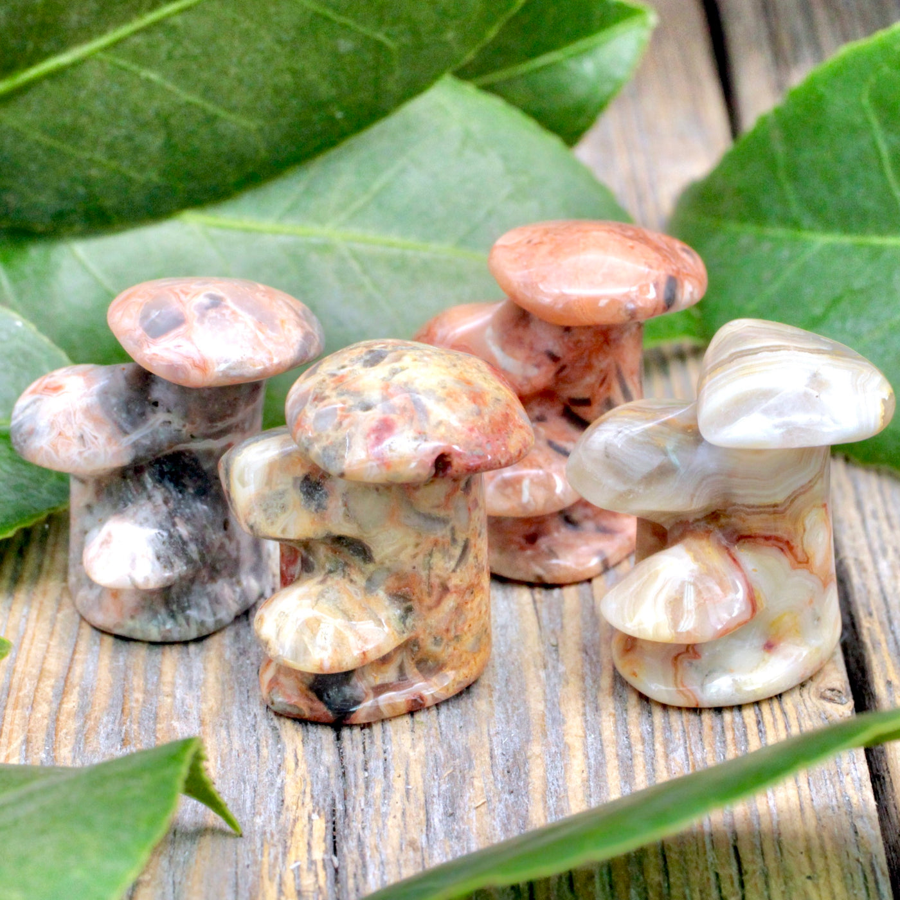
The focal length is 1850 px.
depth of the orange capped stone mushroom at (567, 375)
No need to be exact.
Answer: ~19 cm.
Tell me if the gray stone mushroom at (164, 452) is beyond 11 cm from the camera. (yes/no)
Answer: Yes.
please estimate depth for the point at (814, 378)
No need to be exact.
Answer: ~16 cm.
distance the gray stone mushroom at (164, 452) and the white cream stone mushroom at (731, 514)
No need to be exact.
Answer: ~5 cm.
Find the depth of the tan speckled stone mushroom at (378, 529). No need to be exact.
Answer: ~17 cm.
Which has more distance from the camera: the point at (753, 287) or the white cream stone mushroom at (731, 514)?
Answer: The point at (753, 287).
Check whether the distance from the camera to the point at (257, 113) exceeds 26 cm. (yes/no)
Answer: No.
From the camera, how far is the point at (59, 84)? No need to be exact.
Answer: ~19 cm.
